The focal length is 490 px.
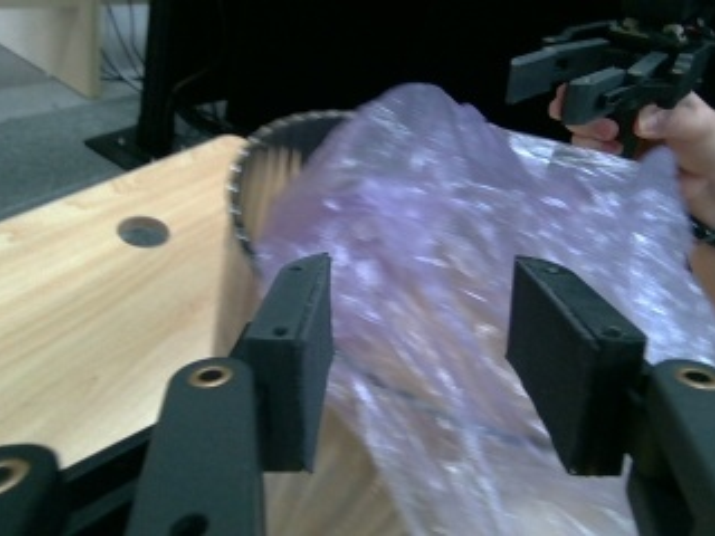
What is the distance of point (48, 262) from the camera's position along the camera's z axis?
1.454 ft

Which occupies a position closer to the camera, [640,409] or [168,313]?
[640,409]

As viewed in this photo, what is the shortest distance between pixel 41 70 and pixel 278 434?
7.556 feet

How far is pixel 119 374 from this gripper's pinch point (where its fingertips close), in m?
0.347

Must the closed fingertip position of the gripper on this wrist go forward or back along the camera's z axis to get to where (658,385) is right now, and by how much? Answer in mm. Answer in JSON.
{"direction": "back", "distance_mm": 50}

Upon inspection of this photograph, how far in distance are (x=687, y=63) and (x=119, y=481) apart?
0.339m

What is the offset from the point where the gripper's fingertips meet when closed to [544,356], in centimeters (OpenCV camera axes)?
(1.8, 0.8, -3.0)

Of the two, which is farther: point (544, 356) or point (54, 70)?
point (54, 70)

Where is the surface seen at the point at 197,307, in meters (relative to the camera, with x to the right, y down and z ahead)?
(-0.149, 0.037, 0.460)

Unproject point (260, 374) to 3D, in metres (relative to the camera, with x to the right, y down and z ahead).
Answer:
(-0.015, 0.016, 0.074)

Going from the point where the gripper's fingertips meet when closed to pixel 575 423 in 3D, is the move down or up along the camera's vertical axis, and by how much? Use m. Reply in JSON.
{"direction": "down", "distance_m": 0.017}

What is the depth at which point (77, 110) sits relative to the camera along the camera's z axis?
69.64 inches

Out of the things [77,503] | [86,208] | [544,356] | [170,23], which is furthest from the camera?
[170,23]

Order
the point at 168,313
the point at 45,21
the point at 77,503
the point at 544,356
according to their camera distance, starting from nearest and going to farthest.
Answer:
the point at 77,503 → the point at 544,356 → the point at 168,313 → the point at 45,21

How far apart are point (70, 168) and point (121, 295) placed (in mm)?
1325

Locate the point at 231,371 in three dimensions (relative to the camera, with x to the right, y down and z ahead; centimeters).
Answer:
(-1.8, 1.5, 7.1)

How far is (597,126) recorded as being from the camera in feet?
1.079

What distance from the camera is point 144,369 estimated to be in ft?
1.300

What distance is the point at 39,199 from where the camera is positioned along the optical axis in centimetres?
139.2

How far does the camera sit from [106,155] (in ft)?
5.307

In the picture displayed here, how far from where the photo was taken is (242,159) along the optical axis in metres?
0.199

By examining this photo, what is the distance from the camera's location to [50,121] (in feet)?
5.495

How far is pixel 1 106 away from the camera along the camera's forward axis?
165.1 cm

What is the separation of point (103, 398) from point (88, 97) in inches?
73.13

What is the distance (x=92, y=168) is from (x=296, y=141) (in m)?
1.570

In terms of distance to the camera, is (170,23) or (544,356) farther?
(170,23)

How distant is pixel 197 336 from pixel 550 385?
398 millimetres
